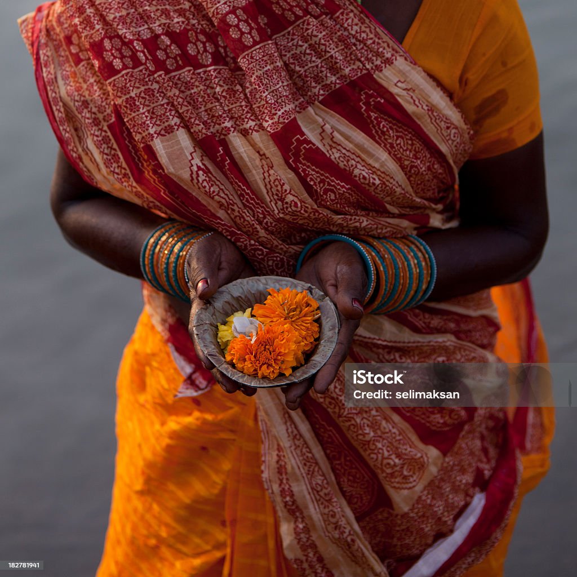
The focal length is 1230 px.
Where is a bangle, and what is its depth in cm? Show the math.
Location: (169, 257)
Edge pixels: (163, 292), (176, 220)
Span in pixels = √((176 - 163)² + (292 - 220)²) = 73 px
Real span ≈ 6.3 cm
Distance from the camera = focal length × real span / span in pixels = 1230 × 6.3 / 73 = 106.2 cm
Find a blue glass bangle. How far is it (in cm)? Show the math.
Location: (352, 244)
Edge pixels: (310, 242), (374, 272)
Span in pixels = √((374 - 310)² + (272 - 242)²) = 71 px
Real span ≈ 6.0 cm
Distance from the camera = focal length × real span / span in pixels = 1230 × 6.0 / 71 = 103.9 cm
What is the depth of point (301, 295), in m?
0.98
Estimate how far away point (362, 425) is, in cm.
109.2
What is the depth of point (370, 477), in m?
1.11
